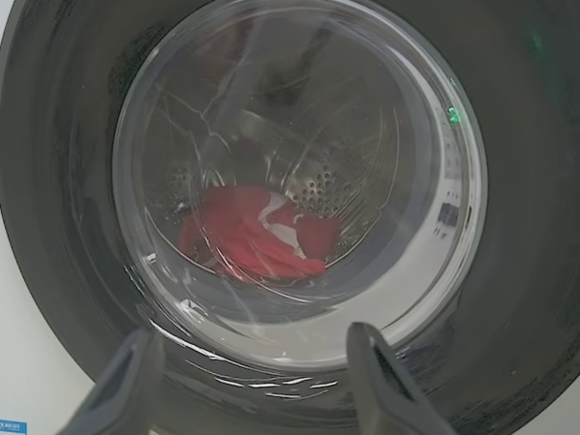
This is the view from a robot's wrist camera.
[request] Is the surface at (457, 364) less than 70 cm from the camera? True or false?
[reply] True
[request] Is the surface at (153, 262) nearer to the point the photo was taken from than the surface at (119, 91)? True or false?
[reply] False
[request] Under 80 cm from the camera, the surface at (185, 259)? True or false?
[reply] True
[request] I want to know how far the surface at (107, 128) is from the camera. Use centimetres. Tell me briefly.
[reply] 38.1 cm from the camera.
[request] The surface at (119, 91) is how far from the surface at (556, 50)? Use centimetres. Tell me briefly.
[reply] I get 29.6 cm.
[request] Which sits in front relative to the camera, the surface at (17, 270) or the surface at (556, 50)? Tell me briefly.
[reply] Looks like the surface at (556, 50).
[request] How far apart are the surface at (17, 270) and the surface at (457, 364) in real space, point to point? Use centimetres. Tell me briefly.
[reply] Best guess: 38.3 cm.
